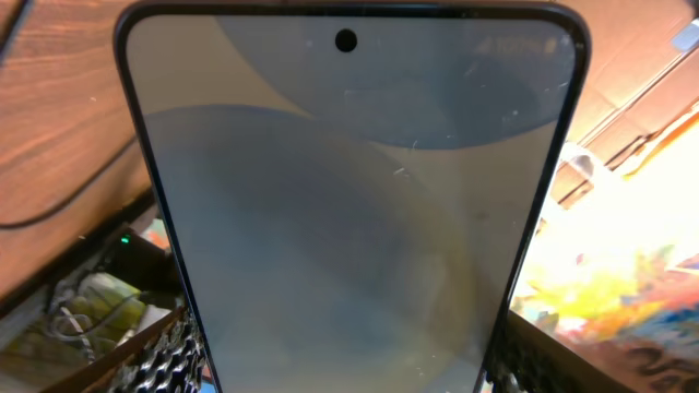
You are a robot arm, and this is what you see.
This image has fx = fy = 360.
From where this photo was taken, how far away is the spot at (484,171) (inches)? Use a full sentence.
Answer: Along the camera's viewing axis, the spot at (484,171) is 2.5 inches out.
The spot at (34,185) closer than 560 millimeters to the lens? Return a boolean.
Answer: true
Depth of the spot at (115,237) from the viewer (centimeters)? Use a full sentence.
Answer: Seen from the camera, the spot at (115,237) lies at a depth of 46.6 centimeters.
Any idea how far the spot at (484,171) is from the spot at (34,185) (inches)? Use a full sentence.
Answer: The spot at (484,171) and the spot at (34,185) sit about 15.1 inches from each other.
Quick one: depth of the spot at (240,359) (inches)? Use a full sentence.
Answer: From the viewpoint of this photo, the spot at (240,359) is 3.6 inches away.
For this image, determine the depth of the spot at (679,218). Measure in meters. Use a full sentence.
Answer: From where the picture was taken, the spot at (679,218) is about 0.976 meters away.
